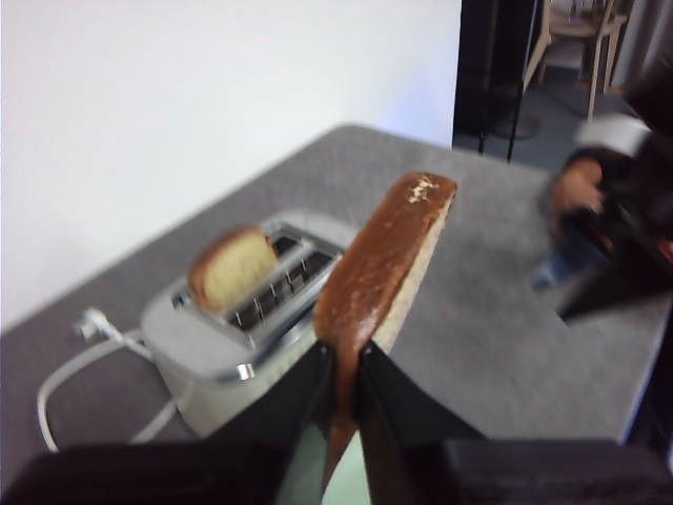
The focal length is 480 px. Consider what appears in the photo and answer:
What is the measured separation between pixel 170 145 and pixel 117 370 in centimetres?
40.7

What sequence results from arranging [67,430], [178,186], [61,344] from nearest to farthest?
1. [67,430]
2. [61,344]
3. [178,186]

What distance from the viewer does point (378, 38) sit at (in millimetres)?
1257

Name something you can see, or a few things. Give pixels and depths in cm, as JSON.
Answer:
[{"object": "toaster", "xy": [205, 352], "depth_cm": 43.9}, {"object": "bread", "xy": [391, 247], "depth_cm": 13.3}]

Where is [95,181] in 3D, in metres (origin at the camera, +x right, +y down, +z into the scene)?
(-0.399, -0.115, 0.770)

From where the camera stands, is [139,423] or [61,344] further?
[61,344]

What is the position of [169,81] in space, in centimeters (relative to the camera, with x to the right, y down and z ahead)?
(-29.6, -29.2, 81.5)

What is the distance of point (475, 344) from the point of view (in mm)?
653

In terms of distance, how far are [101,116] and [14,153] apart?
0.443ft

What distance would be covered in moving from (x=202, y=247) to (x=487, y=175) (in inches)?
23.08

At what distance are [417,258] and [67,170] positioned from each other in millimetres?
750

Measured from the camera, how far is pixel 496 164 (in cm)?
102.0

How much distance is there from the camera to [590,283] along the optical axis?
0.36 metres

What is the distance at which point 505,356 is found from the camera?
635 millimetres

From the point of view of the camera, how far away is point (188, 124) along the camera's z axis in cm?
87.6

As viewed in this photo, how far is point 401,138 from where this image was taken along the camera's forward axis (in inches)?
45.32

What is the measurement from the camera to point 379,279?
0.409 feet

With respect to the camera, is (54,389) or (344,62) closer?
(54,389)
